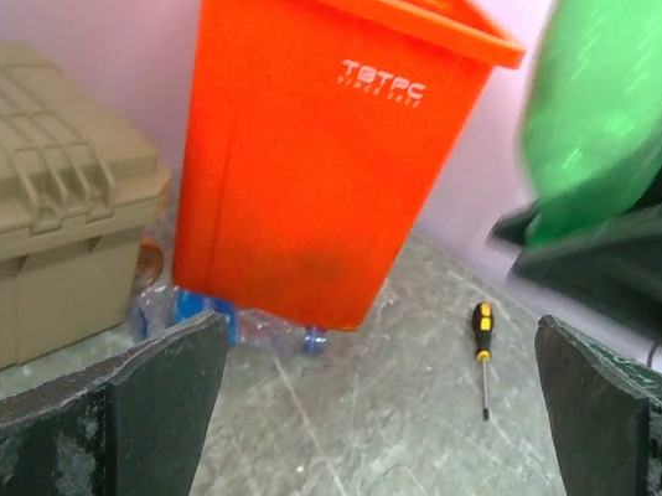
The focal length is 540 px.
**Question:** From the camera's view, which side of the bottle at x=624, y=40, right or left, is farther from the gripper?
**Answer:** Right.

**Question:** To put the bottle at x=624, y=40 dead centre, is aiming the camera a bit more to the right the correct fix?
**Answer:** Yes.

